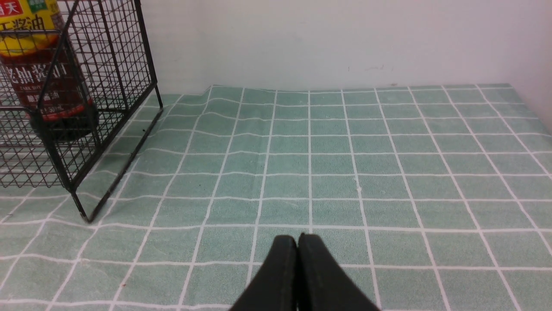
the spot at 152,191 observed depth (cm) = 39.7
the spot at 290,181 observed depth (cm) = 40.0
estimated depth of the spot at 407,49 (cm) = 53.8
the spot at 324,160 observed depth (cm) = 42.9
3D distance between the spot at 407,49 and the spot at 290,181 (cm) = 27.5
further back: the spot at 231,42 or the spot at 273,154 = spot at 231,42
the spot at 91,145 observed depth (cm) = 40.0
